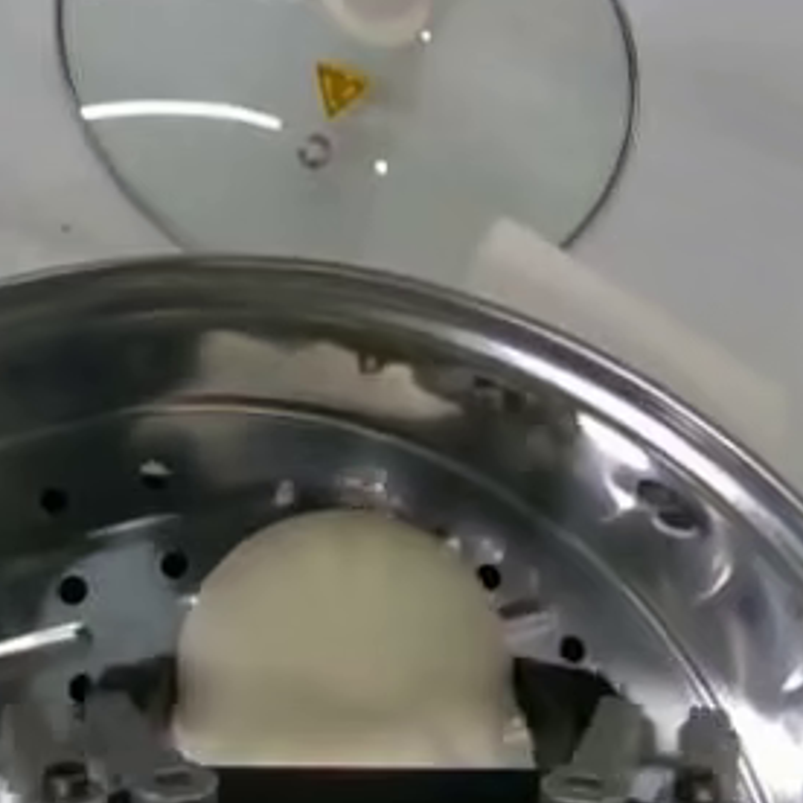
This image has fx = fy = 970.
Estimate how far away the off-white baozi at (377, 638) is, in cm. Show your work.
Actual size ≈ 7.9 cm
Endpoints: (178, 638), (507, 638)
Apparent size = 507 − 178 = 329 px
Distance from the camera = focal length × actual size ÷ apparent size = 970 × 7.9 ÷ 329 = 23.3 cm
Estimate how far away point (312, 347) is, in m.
0.202
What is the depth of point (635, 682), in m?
0.237
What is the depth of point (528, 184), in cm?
45.5
